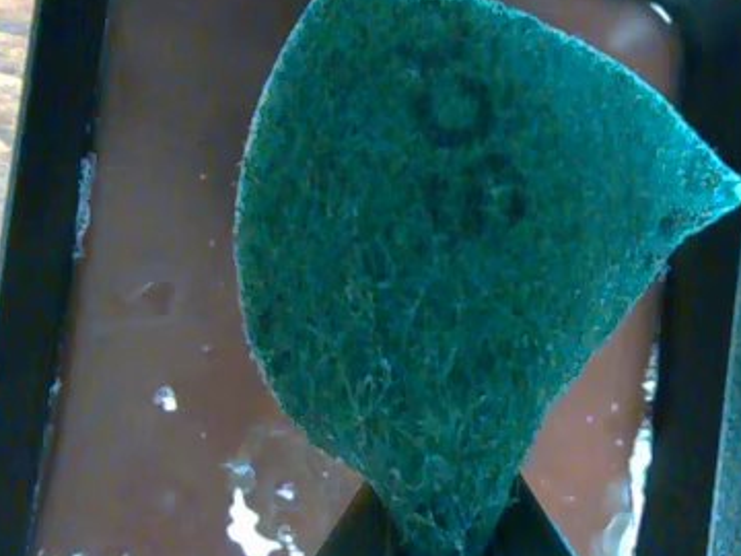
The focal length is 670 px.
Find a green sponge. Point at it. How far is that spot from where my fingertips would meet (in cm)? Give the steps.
Where the fingertips would meet: at (437, 495), depth ≈ 9.5 cm
Green sponge: at (482, 182), depth ≈ 8.2 cm
Ahead = object depth − fingertip depth = 8.2 − 9.5 = -1.3 cm
Right of the fingertips ≈ 0.6 cm
Down from the fingertips ≈ -4.3 cm
Total distance = √(ahead² + right² + down²) = √((-1.3)² + 0.6² + (-4.3)²) = 4.5 cm
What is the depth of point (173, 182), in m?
0.184
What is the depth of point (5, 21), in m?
0.182
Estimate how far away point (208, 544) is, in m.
0.186
